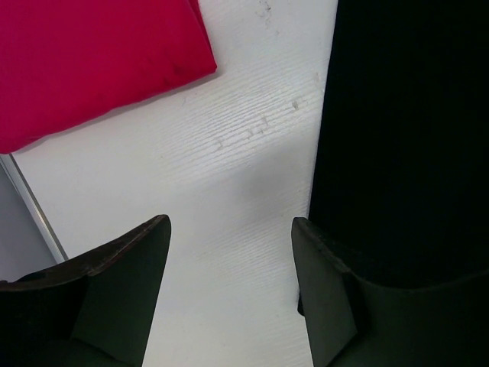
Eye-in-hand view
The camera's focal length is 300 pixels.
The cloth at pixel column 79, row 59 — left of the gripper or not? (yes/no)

Yes.

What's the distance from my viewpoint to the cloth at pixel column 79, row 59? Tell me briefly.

The cloth at pixel column 79, row 59 is at a depth of 0.249 metres.

